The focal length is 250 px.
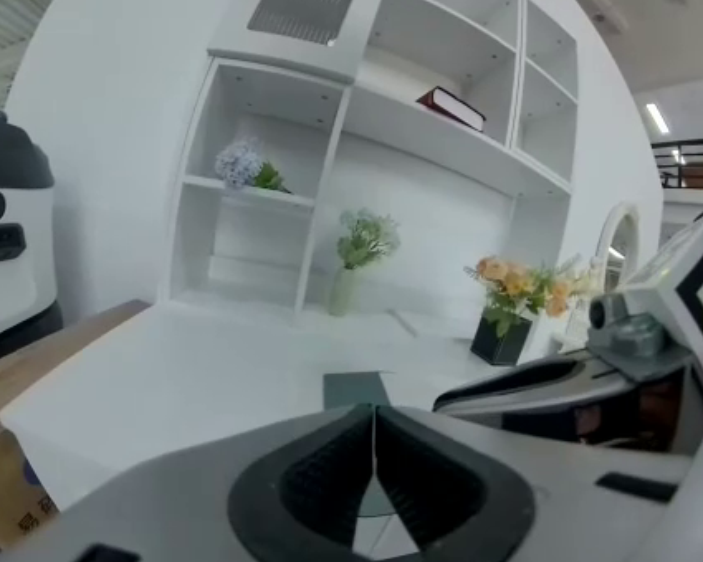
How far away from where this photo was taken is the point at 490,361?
0.508 meters

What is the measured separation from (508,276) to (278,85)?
60.0 centimetres

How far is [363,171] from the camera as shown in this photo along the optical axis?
70.4cm

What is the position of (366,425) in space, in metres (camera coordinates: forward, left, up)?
(0.096, -0.005, -0.061)

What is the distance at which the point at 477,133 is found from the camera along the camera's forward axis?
0.488 metres

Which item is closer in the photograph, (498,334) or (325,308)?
(498,334)

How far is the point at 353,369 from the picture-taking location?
0.404 metres

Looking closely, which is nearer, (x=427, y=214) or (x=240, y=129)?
(x=240, y=129)

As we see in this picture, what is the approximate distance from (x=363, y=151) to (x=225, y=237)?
0.467 m

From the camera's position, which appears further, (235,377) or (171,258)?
(171,258)

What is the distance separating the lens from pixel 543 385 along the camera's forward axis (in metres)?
0.101

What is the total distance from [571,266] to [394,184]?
0.533 m

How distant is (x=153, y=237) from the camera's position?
0.633m

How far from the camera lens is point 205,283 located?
2.054 feet

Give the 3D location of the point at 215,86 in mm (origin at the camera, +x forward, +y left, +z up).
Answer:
(399, 278, 386)

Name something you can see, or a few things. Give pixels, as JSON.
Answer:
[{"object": "cover", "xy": [354, 390]}]

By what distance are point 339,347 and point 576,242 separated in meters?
1.252

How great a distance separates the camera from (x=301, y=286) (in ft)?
1.641
